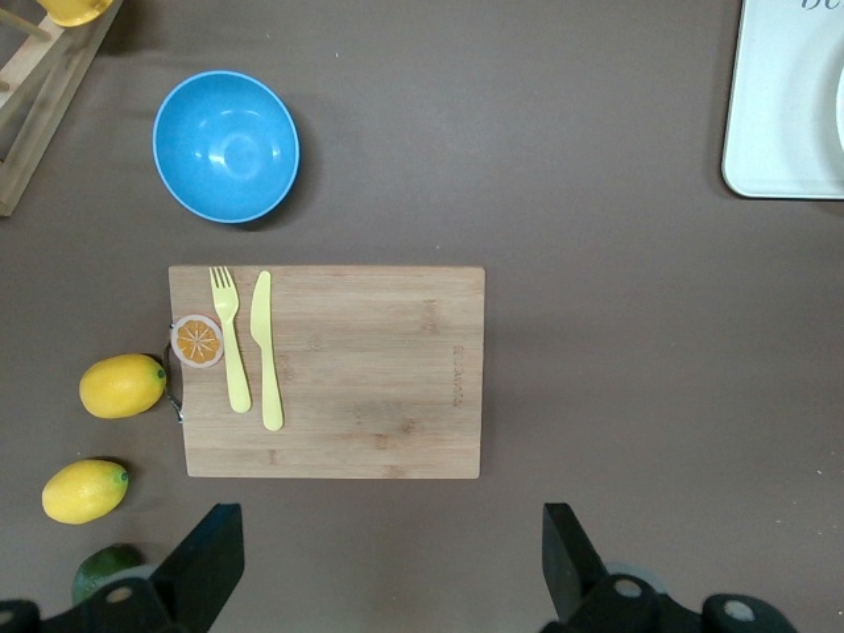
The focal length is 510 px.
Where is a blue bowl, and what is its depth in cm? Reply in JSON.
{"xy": [224, 132], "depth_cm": 50.2}
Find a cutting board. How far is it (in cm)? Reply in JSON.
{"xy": [379, 343], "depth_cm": 54.4}
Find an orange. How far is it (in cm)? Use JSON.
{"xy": [194, 335], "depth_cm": 53.8}
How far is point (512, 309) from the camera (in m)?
0.548
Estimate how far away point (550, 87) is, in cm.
50.8
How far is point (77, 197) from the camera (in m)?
0.526
